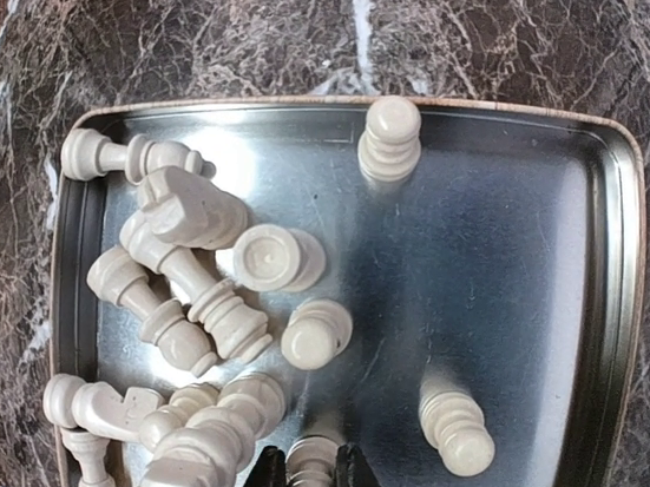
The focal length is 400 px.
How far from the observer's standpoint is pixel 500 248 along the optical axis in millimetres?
102

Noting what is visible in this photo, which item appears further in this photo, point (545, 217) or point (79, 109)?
point (79, 109)

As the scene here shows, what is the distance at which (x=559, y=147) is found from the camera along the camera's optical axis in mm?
102

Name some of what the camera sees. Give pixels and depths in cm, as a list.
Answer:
- silver metal tray [617, 270]: 9.4 cm

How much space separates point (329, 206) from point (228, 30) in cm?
6.9

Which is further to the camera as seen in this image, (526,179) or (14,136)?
(14,136)

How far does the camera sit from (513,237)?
10.2cm

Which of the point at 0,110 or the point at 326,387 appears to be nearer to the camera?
the point at 326,387

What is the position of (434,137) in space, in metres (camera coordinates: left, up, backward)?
(-0.030, 0.029, -0.106)

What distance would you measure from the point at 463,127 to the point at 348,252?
4.7 centimetres

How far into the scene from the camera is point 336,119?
0.350 feet

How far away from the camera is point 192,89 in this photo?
117 mm

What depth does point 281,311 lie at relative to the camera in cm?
10.7

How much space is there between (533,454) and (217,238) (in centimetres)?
10.7

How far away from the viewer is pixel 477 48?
10.8 cm

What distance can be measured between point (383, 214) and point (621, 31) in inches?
4.38

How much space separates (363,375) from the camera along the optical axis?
0.103 m

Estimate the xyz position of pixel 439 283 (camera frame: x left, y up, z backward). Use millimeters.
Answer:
(-30, -10, -103)
